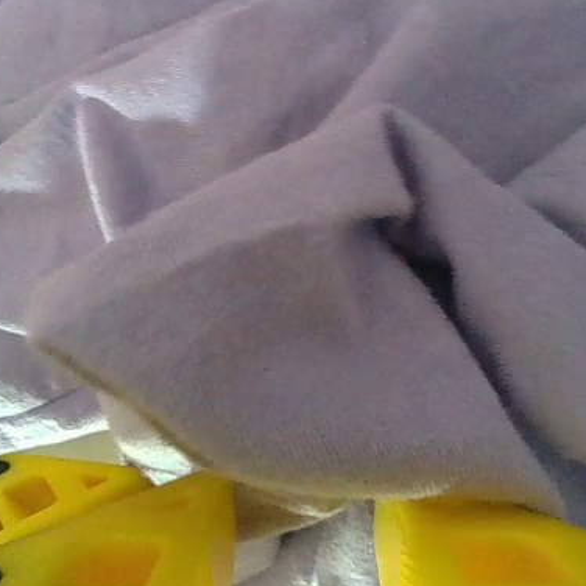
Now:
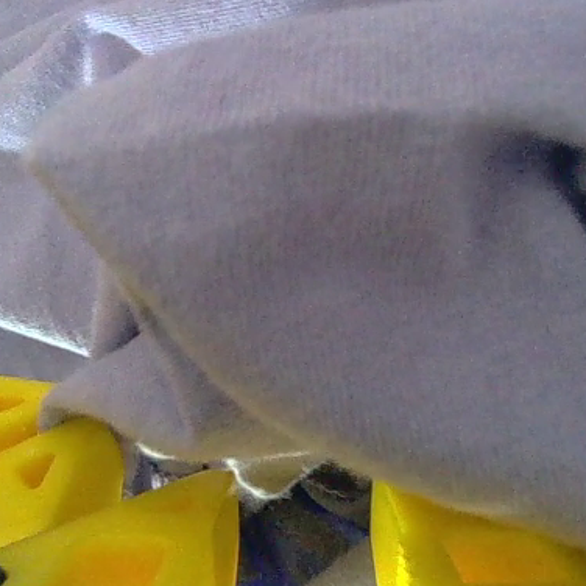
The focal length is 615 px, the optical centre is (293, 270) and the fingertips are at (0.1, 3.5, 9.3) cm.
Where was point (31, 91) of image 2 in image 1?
[38, 146]
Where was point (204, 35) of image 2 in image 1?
[162, 99]
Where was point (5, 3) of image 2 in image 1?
[15, 73]
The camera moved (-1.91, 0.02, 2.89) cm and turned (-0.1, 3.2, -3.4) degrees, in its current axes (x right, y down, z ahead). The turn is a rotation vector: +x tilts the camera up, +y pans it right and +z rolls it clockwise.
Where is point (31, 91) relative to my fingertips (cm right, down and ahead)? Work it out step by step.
Match in image 1: (38, 146)
Lens distortion: small
Corrected for the turn = (38, 146) rotated by (0.1, -3.2, 3.4) degrees = (5, 125)
Parallax in y = 125 − 91 = 34 px
Pixels from centre = 125 − 270 = -145 px
Depth = (focal length × move down − pixels from centre × move ahead) ÷ parallax = (615 × 0.02 − (-145) × 2.89) ÷ 34 = (12.3 − (-419.05)) ÷ 34 = 431.35 ÷ 34 = 12.7 cm
Right of the camera = (x − centre x) × depth ÷ focal length = (31 − 293) × 12.7 ÷ 615 = -5.4 cm
Down from the camera = (y − centre y) × depth ÷ focal length = (91 − 270) × 12.7 ÷ 615 = -3.7 cm
Offset = (right, down, depth) − fingertips = (-5.4, -3.7, 12.7) − (0.1, 3.5, 9.3) = (-5.5, -7.2, 3.4) cm
Would closing now pinch that exact spot? no
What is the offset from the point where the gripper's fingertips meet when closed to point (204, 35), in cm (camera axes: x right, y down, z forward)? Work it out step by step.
Match in image 1: (162, 99)
Lens distortion: small
Corrected for the turn = (162, 99) rotated by (0.1, -3.2, 3.4) degrees = (136, 87)
Parallax in x = 136 − 204 = -68 px
Pixels from centre = 136 − 293 = -157 px
Depth = (focal length × move right − pixels from centre × move ahead) ÷ parallax = (615 × (-1.91) − (-157) × 2.89) ÷ (-68) = (-1174.65 − (-453.73)) ÷ (-68) = -720.92 ÷ (-68) = 10.6 cm
Right of the camera = (x − centre x) × depth ÷ focal length = (204 − 293) × 10.6 ÷ 615 = -1.5 cm
Down from the camera = (y − centre y) × depth ÷ focal length = (35 − 270) × 10.6 ÷ 615 = -4.1 cm
Offset = (right, down, depth) − fingertips = (-1.5, -4.1, 10.6) − (0.1, 3.5, 9.3) = (-1.6, -7.6, 1.3) cm
Would closing now pinch that exact spot? no
